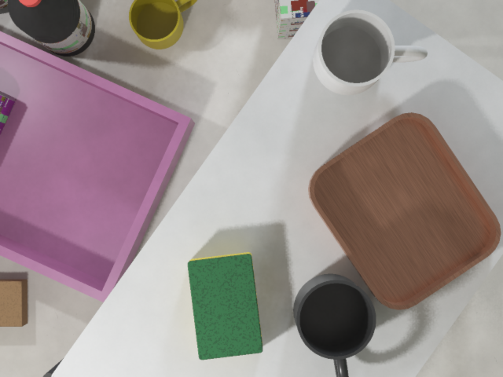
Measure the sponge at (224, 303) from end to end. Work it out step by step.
Actual size ≈ 9.9 cm
Endpoints: (219, 256), (231, 356)
Size in the image = √((231 − 219)² + (356 − 256)²) = 101 px
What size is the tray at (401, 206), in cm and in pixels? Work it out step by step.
Actual size ≈ 16.7 cm
Endpoints: (357, 141), (451, 281)
Size in the image = √((451 − 357)² + (281 − 141)²) = 169 px
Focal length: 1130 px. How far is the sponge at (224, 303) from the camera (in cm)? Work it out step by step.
Distance from the camera = focal length × actual size / size in the image = 1130 × 9.9 / 101 = 110.8 cm
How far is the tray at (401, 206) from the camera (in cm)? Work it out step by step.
Distance from the camera = focal length × actual size / size in the image = 1130 × 16.7 / 169 = 111.7 cm
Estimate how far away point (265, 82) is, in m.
1.158
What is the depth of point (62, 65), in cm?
166.8
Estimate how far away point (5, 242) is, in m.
1.724
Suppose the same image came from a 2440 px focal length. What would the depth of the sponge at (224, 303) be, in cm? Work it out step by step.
Distance from the camera = focal length × actual size / size in the image = 2440 × 9.9 / 101 = 239.2 cm
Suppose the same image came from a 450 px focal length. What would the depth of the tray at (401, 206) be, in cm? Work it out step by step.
Distance from the camera = focal length × actual size / size in the image = 450 × 16.7 / 169 = 44.5 cm
